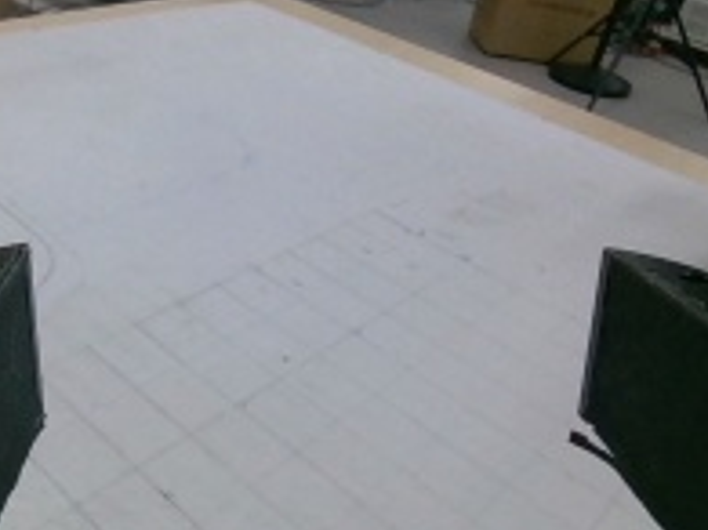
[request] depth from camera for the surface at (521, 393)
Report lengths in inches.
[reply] around 10.7 in
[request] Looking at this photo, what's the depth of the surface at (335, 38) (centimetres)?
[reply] around 56.6 cm
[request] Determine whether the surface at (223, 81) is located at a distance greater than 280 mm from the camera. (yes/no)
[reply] yes
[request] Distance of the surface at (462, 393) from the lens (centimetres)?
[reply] around 26.6 cm
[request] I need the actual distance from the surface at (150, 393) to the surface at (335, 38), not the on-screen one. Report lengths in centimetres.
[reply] around 39.4 cm
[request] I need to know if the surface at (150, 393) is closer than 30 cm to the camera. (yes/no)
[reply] yes
